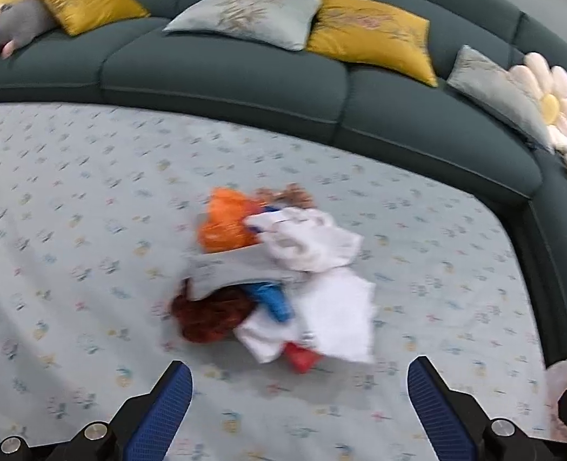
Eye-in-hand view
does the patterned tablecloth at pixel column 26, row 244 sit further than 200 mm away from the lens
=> Yes.
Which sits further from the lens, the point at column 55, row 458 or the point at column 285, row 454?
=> The point at column 285, row 454.
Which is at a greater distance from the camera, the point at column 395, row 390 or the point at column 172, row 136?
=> The point at column 172, row 136.
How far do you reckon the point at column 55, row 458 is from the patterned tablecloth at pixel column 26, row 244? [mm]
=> Roughly 335 mm.
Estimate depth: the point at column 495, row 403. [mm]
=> Roughly 277 mm.
